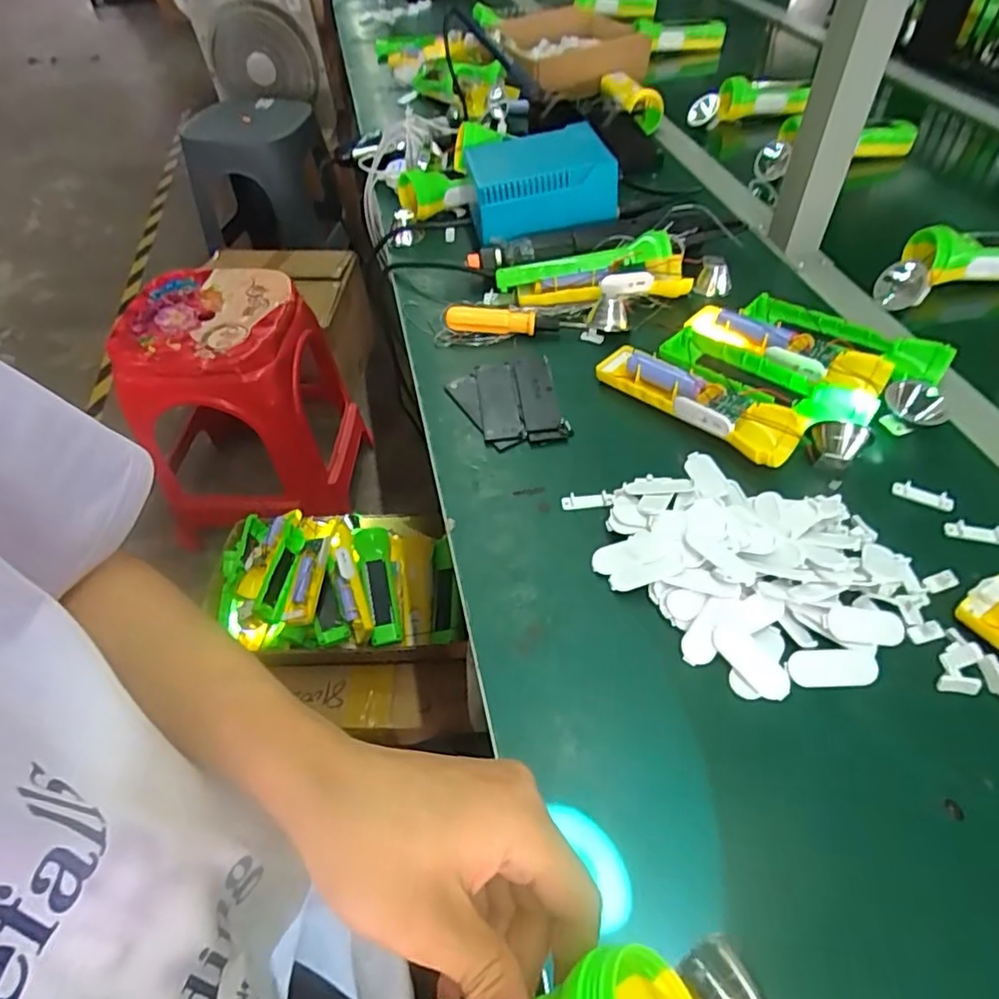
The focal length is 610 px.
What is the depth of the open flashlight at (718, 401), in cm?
47.8
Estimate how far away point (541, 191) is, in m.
0.591
